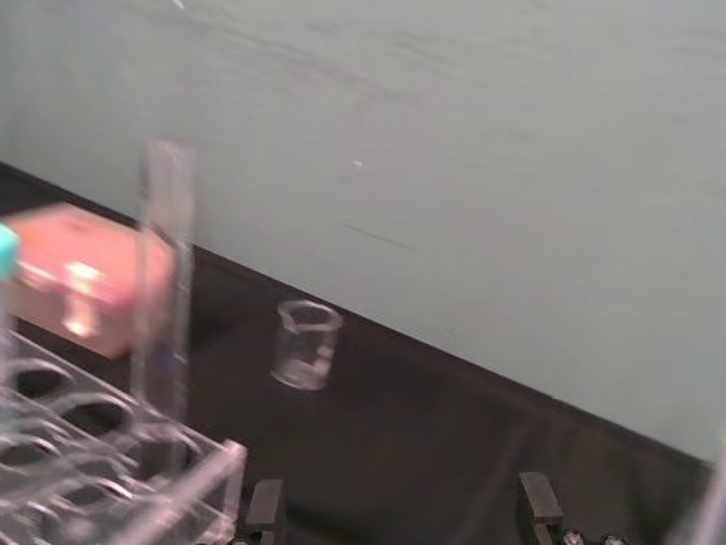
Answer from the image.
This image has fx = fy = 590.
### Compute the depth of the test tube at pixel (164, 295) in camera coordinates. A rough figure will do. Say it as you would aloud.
Twenty-two centimetres

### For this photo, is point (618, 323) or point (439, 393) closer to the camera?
Point (439, 393)

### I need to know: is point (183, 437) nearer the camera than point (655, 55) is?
Yes

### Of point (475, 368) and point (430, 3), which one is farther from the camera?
Point (430, 3)

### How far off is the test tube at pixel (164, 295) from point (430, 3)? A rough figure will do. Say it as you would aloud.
Fifty-nine centimetres

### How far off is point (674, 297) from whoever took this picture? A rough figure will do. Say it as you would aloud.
Sixty-seven centimetres

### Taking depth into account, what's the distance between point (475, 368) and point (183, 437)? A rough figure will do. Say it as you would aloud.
Twenty-nine centimetres

